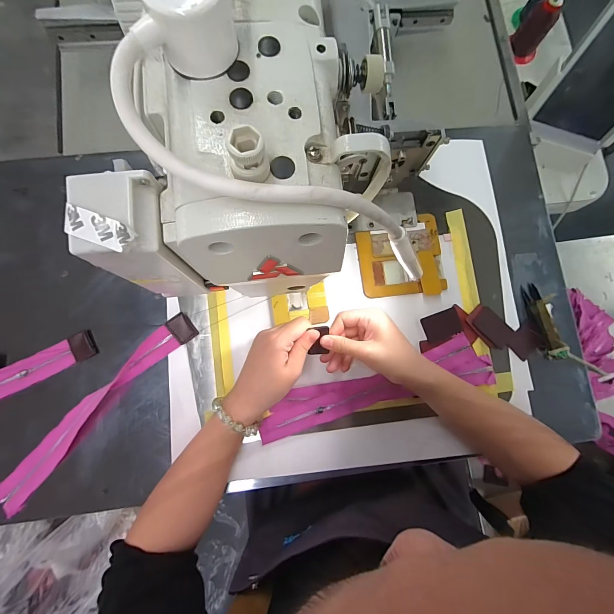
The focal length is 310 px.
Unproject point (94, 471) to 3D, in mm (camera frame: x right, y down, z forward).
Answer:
(-254, 196, 375)

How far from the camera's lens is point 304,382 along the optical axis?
390mm

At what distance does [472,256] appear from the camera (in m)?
0.438

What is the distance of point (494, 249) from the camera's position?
439 mm

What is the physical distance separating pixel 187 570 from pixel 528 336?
502 mm

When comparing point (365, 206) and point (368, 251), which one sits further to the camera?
point (368, 251)

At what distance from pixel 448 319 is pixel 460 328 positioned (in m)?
0.018

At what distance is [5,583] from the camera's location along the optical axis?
47.4cm

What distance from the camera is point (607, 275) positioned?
0.725 m

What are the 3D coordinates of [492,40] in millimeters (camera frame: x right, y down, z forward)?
(304, -439, 516)

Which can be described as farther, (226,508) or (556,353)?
(226,508)

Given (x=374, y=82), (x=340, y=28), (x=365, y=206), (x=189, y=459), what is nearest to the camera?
(x=365, y=206)

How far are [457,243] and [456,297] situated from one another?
7.8cm

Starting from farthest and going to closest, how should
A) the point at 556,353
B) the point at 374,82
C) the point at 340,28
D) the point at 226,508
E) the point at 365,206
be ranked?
the point at 226,508 → the point at 556,353 → the point at 340,28 → the point at 374,82 → the point at 365,206

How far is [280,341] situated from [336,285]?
12.8 cm

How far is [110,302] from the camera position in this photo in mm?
410

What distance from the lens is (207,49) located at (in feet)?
0.518

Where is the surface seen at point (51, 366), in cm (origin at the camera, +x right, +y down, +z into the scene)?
(-31.8, 7.4, 39.0)

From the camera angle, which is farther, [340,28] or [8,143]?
[8,143]

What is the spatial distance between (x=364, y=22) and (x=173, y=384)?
1.609ft

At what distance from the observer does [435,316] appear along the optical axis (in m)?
0.420

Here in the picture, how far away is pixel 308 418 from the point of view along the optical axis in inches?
15.48
